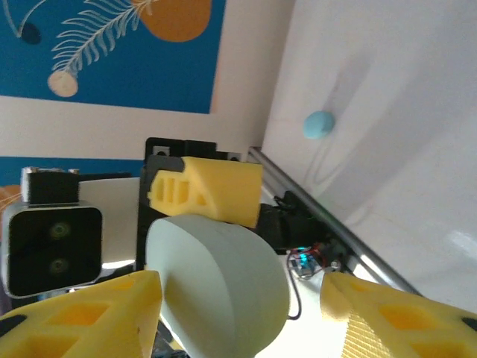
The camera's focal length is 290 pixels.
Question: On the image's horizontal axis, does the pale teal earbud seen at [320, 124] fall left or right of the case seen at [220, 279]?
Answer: Right.

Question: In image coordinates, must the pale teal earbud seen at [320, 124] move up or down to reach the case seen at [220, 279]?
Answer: Down.

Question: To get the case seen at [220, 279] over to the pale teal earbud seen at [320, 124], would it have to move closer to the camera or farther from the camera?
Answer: Farther.

